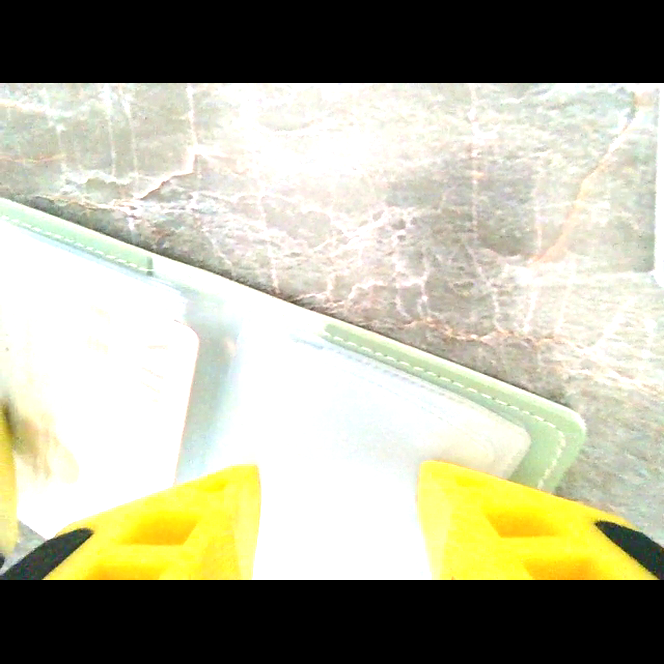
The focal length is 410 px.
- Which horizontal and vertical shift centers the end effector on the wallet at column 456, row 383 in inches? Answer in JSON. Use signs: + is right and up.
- {"right_in": 1.0, "up_in": 0.9}
